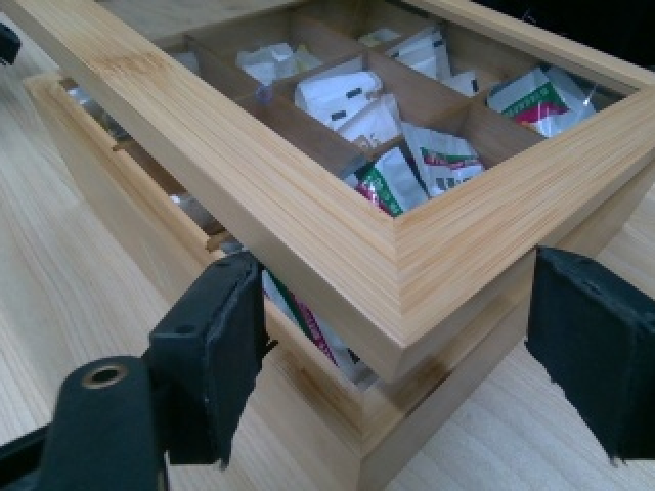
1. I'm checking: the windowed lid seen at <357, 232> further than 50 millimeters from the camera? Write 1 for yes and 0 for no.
1
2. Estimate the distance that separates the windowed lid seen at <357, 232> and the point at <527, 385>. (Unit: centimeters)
14.4 centimeters
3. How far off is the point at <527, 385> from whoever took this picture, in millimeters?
191 millimeters
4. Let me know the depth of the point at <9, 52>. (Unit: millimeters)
325 millimeters
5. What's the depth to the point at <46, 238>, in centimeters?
25.0 centimeters
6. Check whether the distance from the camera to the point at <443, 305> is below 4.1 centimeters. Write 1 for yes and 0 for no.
0
